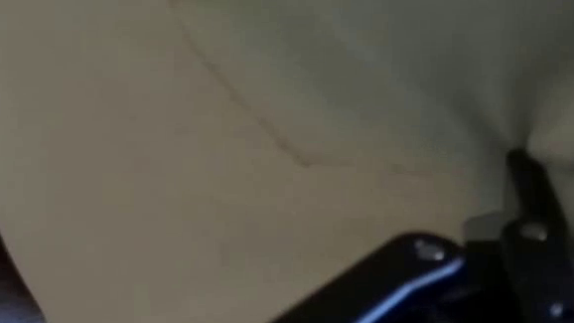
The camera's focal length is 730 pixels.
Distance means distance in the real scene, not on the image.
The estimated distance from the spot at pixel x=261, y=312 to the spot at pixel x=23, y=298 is 77.2 centimetres.
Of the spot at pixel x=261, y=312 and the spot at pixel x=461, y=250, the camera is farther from the spot at pixel x=261, y=312.
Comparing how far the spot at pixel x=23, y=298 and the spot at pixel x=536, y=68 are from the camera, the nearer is the spot at pixel x=536, y=68.
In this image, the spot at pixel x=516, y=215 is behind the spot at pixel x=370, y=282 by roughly 2.4 centimetres.
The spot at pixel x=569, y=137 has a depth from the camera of 12.3 centimetres.
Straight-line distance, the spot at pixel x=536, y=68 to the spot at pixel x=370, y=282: 5.3 centimetres.
